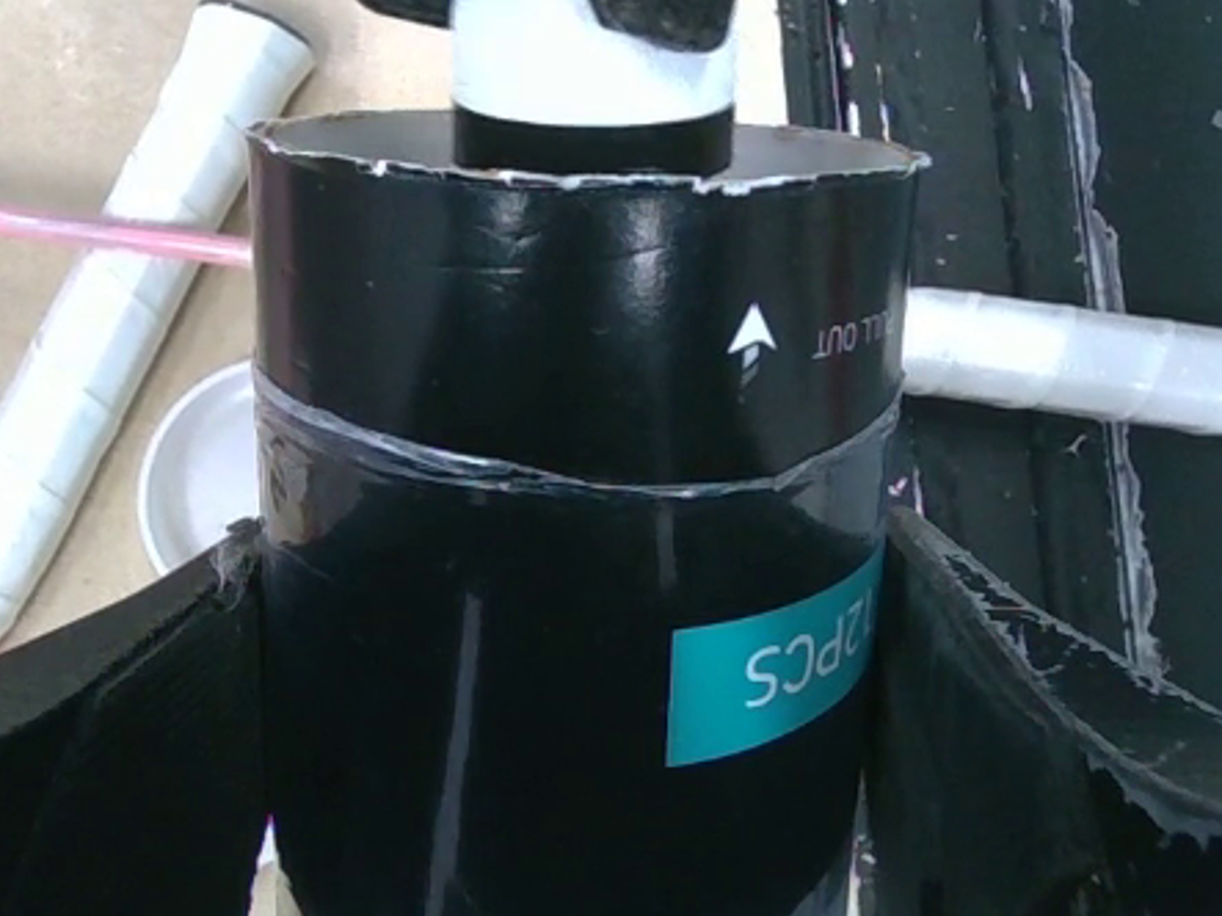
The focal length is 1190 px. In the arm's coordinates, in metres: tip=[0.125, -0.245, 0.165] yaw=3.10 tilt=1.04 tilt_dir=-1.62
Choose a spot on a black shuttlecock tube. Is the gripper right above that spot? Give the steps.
Black shuttlecock tube: pixel (580, 365)
Going straight down, the gripper lands at: (606, 537)
Offset right in the image ≈ 0.000 m
Offset up in the image ≈ 0.011 m
Image right, in the arm's axes = (cos(yaw), sin(yaw)) = (cos(3.10), sin(3.10)) = (-0.999, 0.042)
Image up, in the arm's axes = (-sin(yaw), cos(yaw)) = (-0.042, -0.999)
Move = offset right × image right + offset up × image up = 0.000 × (-0.999, 0.042) + 0.011 × (-0.042, -0.999) = (0.000, -0.011) m
New position = tip + move = (0.125, -0.245) + (0.000, -0.011) = (0.125, -0.256) m
Distance to move = √(0.000² + (-0.011)²) = 0.011 m
Lined up (within 0.02 m)? 0.011 < 0.02, so yes
